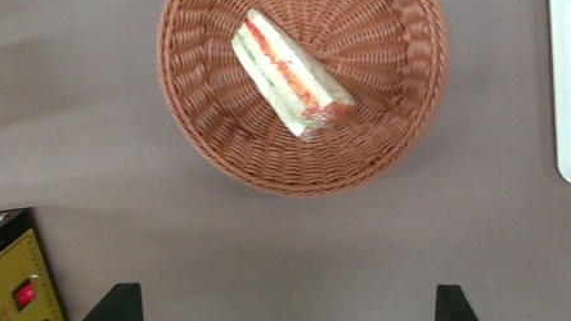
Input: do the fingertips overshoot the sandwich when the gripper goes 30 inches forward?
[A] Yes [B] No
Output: [A]
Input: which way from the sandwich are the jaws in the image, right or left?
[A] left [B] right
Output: [B]
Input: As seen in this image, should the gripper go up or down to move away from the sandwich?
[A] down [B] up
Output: [A]
